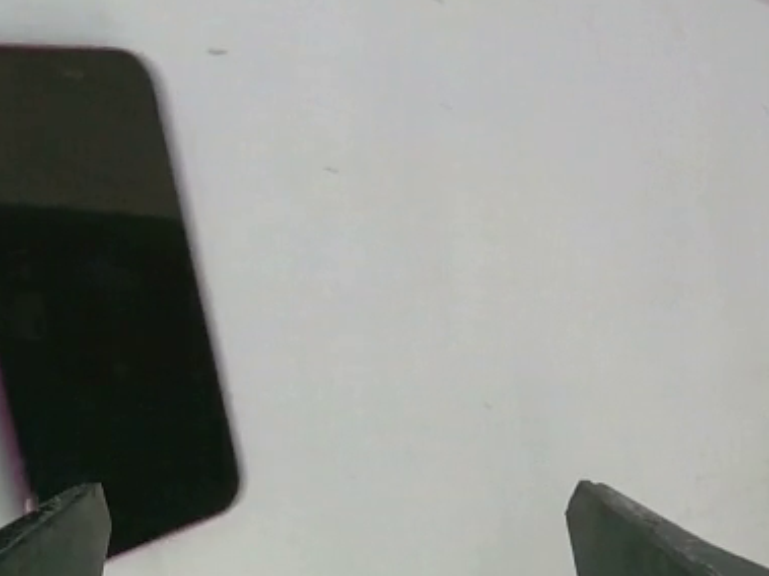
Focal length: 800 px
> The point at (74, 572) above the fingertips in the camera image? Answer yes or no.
no
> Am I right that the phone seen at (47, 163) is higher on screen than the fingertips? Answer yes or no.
yes
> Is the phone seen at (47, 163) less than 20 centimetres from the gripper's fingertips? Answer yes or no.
yes
